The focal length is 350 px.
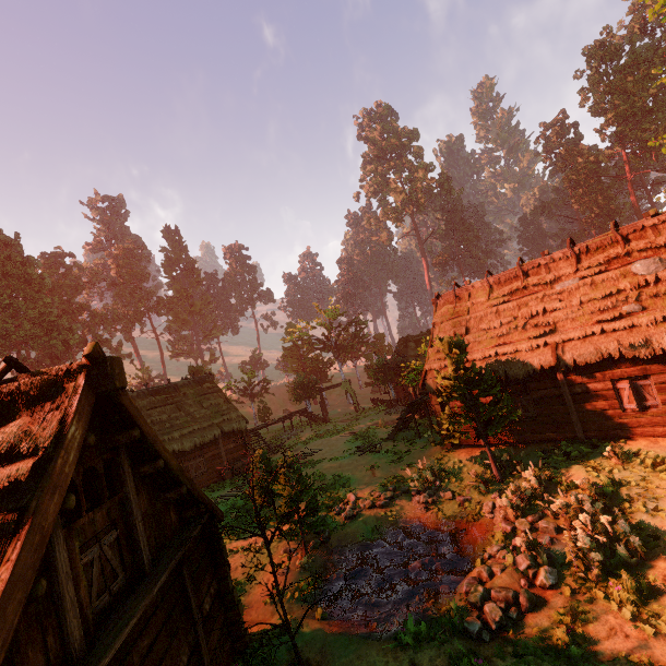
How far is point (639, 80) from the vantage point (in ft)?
175

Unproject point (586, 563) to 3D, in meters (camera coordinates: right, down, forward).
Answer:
(6.16, 5.59, 8.44)

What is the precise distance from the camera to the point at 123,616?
18.1ft

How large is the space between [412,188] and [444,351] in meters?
59.5

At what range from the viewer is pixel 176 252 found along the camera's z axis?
63.0 metres

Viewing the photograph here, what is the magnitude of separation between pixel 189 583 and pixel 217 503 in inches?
517

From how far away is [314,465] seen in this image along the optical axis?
2174 centimetres

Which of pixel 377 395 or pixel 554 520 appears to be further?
pixel 377 395

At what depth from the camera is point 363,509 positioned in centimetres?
1534

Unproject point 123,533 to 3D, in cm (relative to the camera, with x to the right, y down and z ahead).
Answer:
(-388, 372, 656)

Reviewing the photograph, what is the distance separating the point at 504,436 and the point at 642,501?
6.11 m

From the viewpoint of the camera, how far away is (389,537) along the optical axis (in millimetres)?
13773

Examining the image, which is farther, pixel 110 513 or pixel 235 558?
pixel 235 558

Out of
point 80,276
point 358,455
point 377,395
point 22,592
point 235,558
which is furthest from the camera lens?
point 80,276

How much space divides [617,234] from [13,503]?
20.2m

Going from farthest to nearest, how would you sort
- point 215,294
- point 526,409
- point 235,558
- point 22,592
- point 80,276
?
point 215,294
point 80,276
point 526,409
point 235,558
point 22,592

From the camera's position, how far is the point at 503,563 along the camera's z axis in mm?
9548

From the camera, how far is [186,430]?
2430cm

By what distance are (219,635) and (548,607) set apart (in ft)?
25.7

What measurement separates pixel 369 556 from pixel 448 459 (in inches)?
238

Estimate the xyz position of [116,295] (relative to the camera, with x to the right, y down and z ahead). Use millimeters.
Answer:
(-35665, -6241, 57970)

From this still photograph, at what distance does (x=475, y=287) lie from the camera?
19368 mm

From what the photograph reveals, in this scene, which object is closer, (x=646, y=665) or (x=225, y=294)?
(x=646, y=665)
